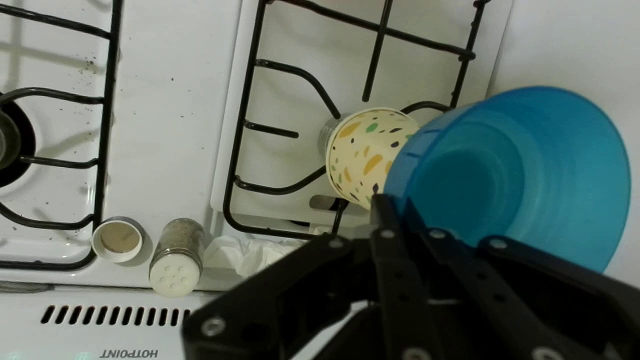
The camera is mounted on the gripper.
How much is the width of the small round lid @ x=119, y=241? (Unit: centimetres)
4.4 centimetres.

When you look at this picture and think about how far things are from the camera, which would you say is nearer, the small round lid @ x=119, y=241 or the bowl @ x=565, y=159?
The bowl.

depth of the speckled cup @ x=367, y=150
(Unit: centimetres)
24.7 centimetres.

